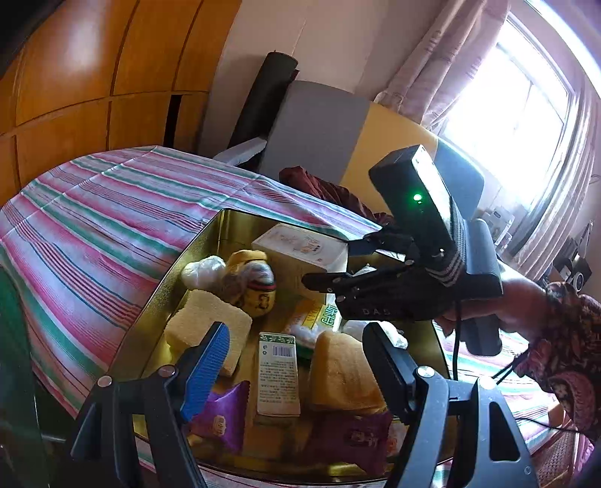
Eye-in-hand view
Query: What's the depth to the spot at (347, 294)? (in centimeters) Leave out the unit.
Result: 16.9
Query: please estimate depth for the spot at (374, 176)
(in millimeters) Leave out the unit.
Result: 122
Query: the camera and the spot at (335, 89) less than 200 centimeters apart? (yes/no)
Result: Yes.
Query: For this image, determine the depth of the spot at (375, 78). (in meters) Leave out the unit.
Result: 0.878
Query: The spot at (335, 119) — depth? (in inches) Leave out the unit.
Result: 34.0
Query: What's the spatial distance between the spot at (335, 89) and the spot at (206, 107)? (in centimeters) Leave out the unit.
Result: 75.9
